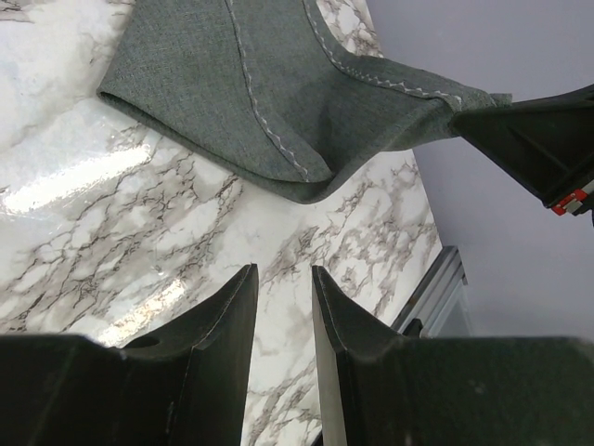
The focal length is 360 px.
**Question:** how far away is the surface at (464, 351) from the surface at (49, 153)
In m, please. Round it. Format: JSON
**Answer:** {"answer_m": 0.30}

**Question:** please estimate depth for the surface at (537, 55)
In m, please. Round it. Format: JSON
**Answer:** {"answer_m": 0.51}

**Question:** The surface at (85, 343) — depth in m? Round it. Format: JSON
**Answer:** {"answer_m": 0.04}

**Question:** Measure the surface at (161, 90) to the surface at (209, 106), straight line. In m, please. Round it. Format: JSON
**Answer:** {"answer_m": 0.05}

